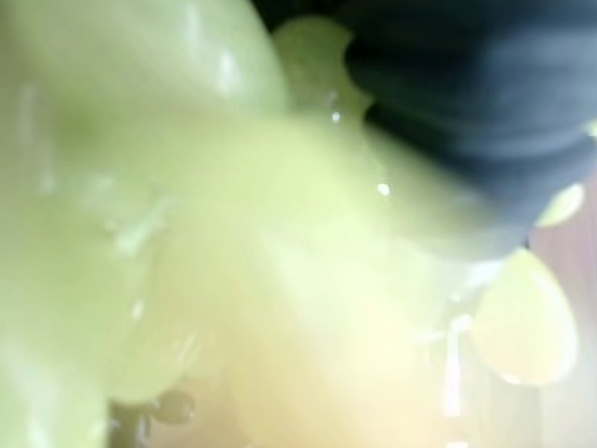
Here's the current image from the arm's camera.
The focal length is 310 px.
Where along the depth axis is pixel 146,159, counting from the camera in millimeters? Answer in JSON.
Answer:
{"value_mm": 88}
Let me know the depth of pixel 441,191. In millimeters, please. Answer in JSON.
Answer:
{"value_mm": 85}
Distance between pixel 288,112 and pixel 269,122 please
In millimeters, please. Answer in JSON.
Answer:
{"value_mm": 6}
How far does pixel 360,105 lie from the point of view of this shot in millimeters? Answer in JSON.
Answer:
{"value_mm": 84}
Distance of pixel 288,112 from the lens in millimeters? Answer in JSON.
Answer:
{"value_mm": 87}
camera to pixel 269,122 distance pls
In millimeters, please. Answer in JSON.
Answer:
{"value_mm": 87}
